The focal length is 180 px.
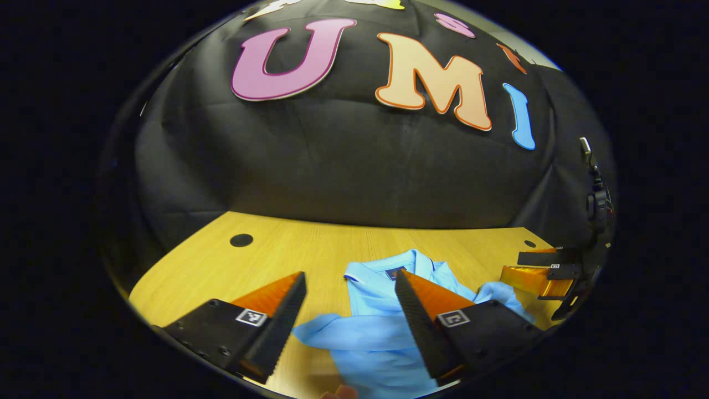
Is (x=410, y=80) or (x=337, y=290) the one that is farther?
(x=410, y=80)

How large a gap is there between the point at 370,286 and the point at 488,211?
0.43 metres

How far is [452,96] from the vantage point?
0.30 metres

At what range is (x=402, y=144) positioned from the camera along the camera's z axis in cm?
35.1

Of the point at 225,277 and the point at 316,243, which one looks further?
the point at 316,243

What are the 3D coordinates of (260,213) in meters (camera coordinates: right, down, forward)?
(-0.246, 0.031, 0.415)

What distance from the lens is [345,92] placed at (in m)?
0.31

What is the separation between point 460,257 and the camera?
31.9cm

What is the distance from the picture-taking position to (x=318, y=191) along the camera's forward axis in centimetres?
39.0

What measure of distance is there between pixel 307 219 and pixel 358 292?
9.67 inches

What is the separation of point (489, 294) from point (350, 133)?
17.50 inches

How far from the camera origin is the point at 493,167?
36.8 cm

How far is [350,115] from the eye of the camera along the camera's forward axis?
0.33 metres

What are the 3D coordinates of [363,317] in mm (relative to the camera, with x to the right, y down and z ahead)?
(12, 166, 184)

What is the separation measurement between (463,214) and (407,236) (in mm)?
181

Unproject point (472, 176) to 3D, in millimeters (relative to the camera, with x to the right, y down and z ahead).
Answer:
(303, -78, 378)

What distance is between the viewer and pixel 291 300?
96 millimetres

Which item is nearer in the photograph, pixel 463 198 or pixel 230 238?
pixel 230 238

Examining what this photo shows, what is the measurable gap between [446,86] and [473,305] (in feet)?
1.52

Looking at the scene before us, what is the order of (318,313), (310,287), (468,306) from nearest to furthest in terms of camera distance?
(468,306), (318,313), (310,287)

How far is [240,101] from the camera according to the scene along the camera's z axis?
29.9 centimetres

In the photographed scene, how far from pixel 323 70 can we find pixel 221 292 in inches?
19.84

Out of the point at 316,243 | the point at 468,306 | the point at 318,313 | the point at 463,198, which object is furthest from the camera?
the point at 463,198
